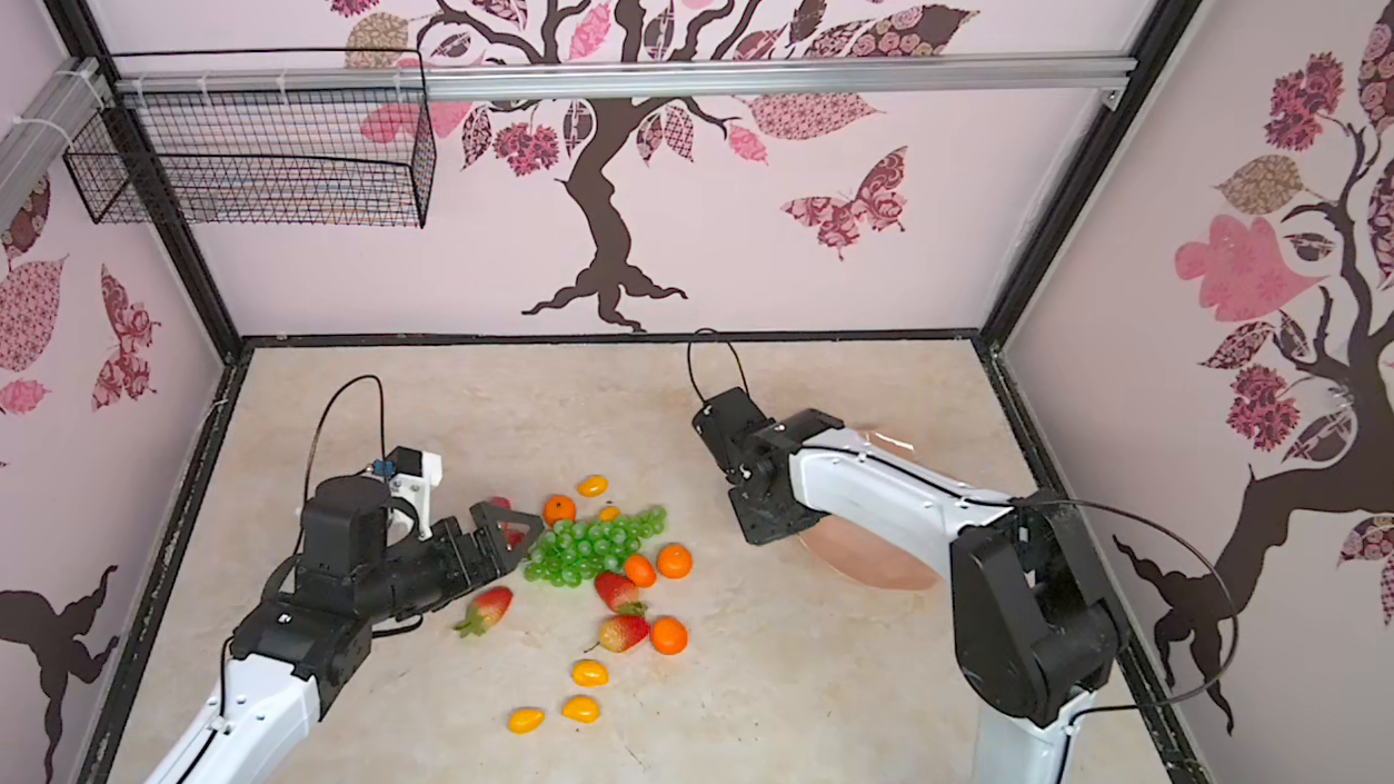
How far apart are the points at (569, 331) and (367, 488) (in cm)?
66.2
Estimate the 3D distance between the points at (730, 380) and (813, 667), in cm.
43.3
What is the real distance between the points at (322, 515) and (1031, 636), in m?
0.489
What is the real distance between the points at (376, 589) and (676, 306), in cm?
73.1
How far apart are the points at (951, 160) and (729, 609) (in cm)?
66.2
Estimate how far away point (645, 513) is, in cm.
101.5
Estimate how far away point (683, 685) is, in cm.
90.2
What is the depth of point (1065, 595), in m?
0.537
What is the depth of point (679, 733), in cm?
86.4
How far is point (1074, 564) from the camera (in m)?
0.527
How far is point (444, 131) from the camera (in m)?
1.013
